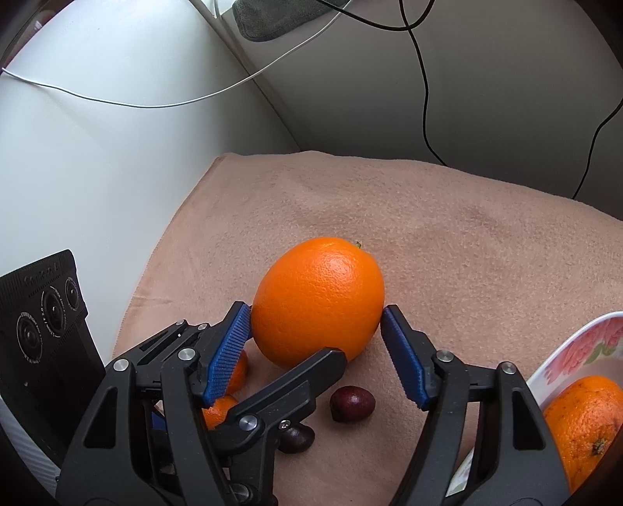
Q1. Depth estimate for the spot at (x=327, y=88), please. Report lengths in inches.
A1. Estimated at 11.2 inches.

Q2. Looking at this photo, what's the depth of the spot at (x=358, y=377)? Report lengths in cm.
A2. Maybe 12.3 centimetres.

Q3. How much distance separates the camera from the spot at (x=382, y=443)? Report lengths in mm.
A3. Roughly 97 millimetres from the viewpoint.

